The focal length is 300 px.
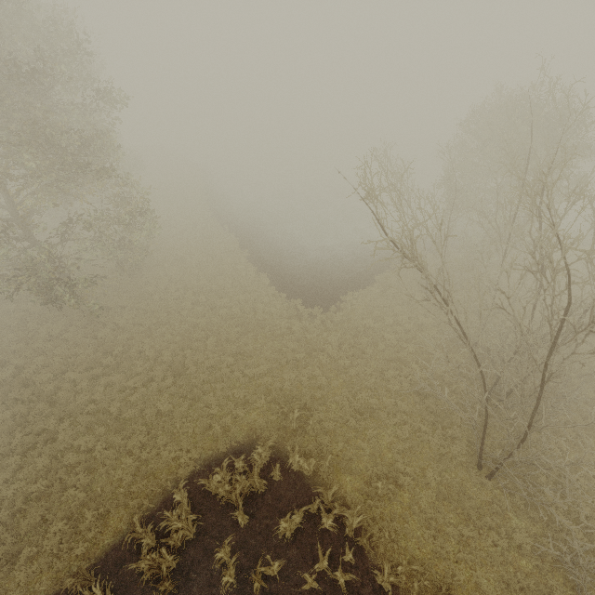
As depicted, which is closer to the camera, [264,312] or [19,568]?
[19,568]

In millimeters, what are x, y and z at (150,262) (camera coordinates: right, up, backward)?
(-12321, 2915, -24875)

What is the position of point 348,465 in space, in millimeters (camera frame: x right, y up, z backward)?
(2072, -6861, -12164)

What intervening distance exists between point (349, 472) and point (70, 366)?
610 inches

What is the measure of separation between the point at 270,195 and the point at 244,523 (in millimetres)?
34029

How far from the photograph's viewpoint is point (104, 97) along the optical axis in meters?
15.6

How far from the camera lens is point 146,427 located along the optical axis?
13867 millimetres

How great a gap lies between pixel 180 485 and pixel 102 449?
455 centimetres

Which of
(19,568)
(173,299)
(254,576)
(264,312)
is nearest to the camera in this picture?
(254,576)

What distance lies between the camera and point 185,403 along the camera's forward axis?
1447 centimetres

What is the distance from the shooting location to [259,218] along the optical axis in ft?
105

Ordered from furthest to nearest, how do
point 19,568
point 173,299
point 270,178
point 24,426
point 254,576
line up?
point 270,178 > point 173,299 > point 24,426 > point 19,568 > point 254,576

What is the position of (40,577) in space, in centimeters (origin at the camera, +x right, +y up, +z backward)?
(-853, -930, -987)

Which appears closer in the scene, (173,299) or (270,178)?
(173,299)

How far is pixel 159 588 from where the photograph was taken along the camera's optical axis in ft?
29.0

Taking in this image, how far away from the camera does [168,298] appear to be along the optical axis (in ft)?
68.0

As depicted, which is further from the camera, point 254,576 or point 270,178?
point 270,178

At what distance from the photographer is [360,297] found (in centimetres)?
2038

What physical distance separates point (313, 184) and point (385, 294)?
82.7ft
